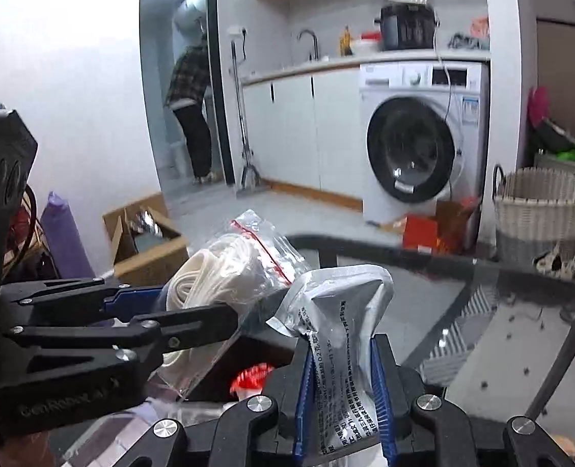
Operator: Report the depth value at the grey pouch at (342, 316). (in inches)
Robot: 4.4 inches
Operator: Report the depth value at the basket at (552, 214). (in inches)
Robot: 27.0 inches
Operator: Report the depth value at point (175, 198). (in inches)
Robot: 98.3 inches
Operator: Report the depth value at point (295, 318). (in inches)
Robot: 4.9 inches
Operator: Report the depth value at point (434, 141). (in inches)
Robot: 45.9 inches
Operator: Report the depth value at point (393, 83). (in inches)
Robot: 46.8 inches
